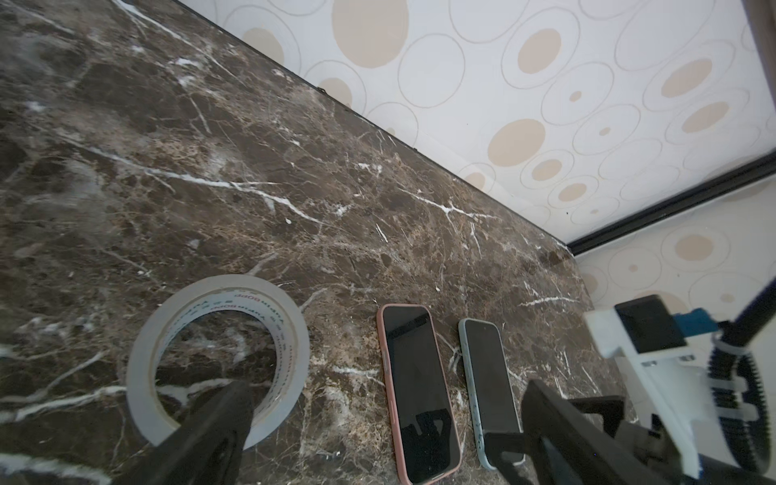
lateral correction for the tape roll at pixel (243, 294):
Left.
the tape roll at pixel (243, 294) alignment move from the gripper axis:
9.7 cm to the left, 2.7 cm down.
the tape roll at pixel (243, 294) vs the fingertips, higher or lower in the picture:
Higher.
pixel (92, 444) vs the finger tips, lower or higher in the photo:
Lower.
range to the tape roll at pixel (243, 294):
18.8 cm.
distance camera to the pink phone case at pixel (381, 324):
28.2 cm.
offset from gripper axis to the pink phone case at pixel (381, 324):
0.3 cm to the left, 11.0 cm down.
